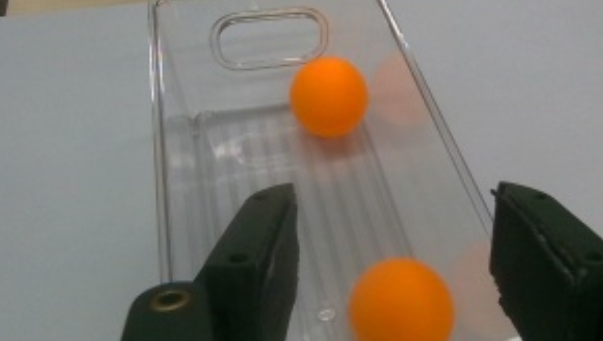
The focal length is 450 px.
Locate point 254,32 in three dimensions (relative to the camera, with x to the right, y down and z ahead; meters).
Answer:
(-0.029, -0.089, 0.299)

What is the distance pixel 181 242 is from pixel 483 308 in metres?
0.142

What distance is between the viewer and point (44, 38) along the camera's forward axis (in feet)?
0.985

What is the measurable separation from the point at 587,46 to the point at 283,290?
0.310 metres

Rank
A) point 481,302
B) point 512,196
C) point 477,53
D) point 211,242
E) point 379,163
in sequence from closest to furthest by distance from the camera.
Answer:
point 512,196, point 481,302, point 211,242, point 379,163, point 477,53

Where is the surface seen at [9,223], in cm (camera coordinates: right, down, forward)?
(-13.7, 2.6, 22.8)

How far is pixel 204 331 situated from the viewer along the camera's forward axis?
0.069m

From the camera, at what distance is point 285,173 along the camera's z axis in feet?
0.779

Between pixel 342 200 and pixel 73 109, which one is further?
pixel 73 109

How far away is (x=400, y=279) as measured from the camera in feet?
0.533

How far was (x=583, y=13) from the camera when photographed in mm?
316

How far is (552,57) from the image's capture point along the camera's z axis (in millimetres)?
290

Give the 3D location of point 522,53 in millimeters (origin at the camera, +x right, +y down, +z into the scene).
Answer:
(149, -79, 292)

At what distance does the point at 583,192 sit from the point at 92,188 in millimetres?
256

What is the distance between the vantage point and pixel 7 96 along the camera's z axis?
27.4cm

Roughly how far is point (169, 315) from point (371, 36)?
10.30 inches

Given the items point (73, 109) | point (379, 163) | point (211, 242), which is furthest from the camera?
point (73, 109)

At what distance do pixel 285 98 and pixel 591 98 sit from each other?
19.2 centimetres

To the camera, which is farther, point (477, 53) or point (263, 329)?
point (477, 53)

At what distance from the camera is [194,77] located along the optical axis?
0.783 ft

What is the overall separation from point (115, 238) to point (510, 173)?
20.4cm

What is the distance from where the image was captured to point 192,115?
0.849 feet
